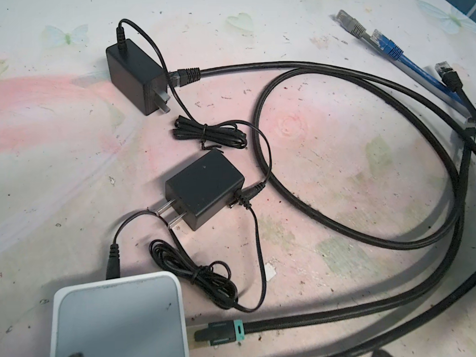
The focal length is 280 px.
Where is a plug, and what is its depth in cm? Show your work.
Position in the image: (136, 73)
Edges: (122, 91), (153, 59)
Size in pixels = √((153 - 122)² + (91 - 59)²) = 45 px
Physical size ≈ 4.0 cm
Distance from the camera = focal length × physical size / size in pixels = 280 × 4.0 / 45 = 24.9 cm
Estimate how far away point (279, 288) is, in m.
0.207
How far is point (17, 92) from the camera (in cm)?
24.7
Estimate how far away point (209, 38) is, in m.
0.326
